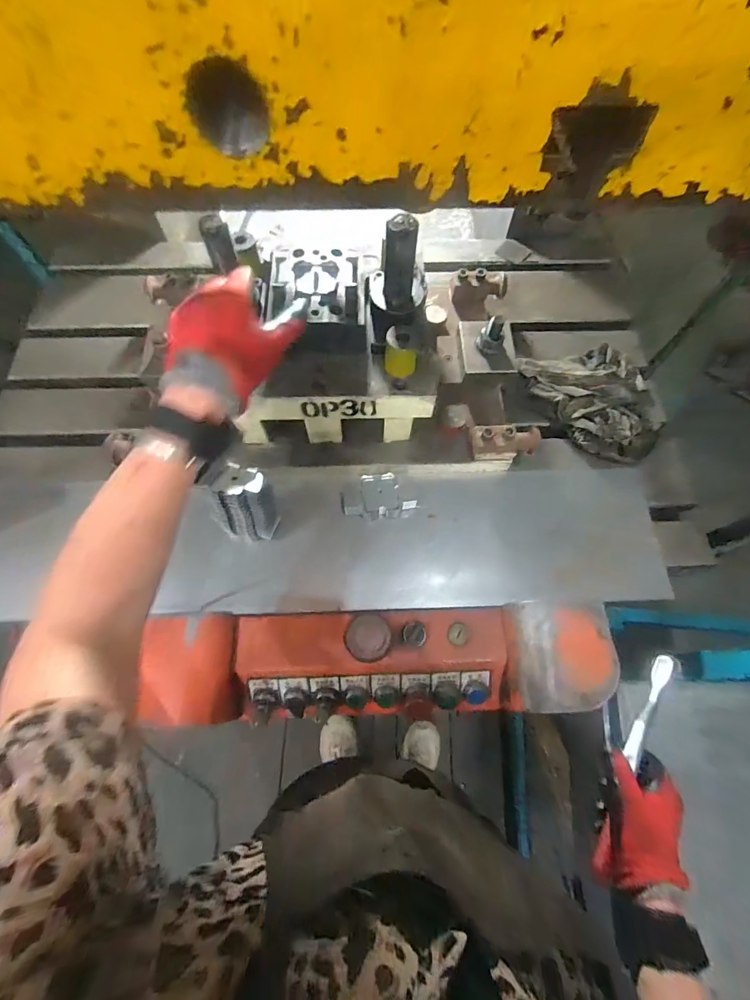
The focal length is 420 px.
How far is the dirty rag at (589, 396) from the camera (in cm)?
67.2
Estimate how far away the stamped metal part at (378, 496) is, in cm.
60.8
